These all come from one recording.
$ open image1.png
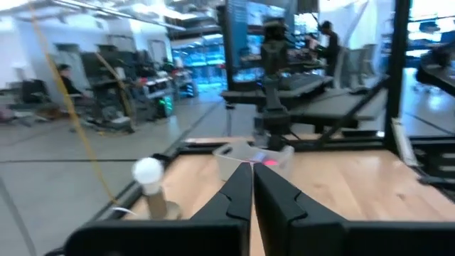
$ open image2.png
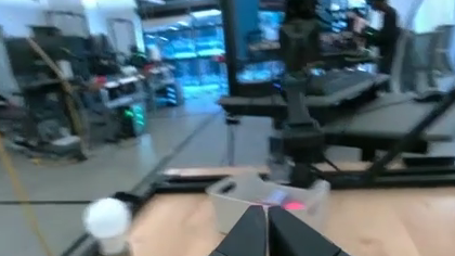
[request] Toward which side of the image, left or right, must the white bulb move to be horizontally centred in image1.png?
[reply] right
